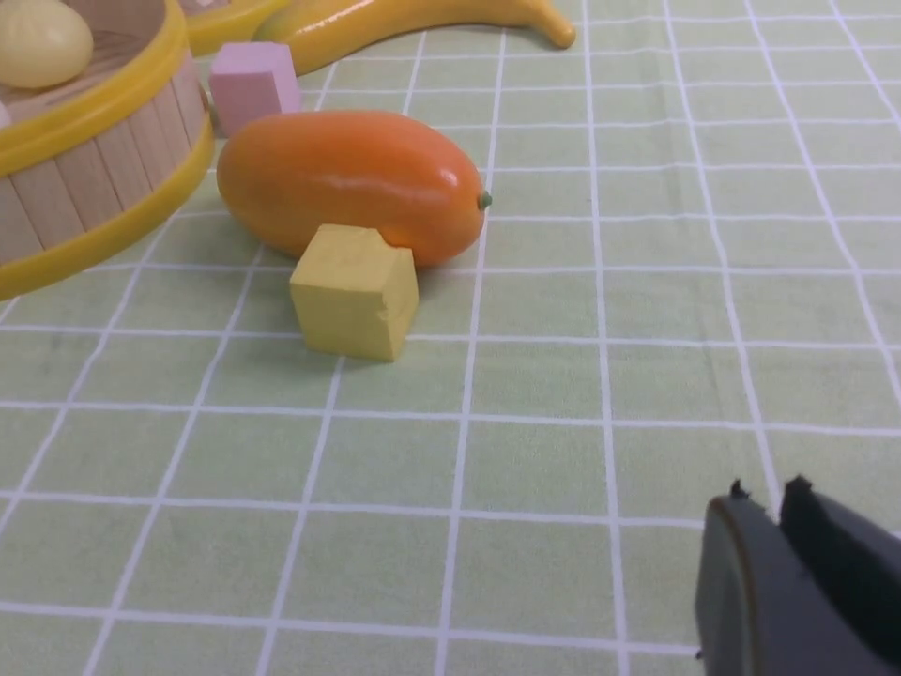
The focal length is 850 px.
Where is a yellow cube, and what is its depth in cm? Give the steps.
Pixel: (356, 294)
Endpoints: (343, 355), (365, 228)
Apparent size = √((365 - 343)² + (355 - 228)²) = 129 px
Physical size ≈ 4.8 cm
Depth = focal length × physical size / apparent size = 850 × 4.8 / 129 = 31.6 cm
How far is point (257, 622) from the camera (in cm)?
25.0
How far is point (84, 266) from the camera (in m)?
0.379
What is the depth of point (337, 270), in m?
0.306
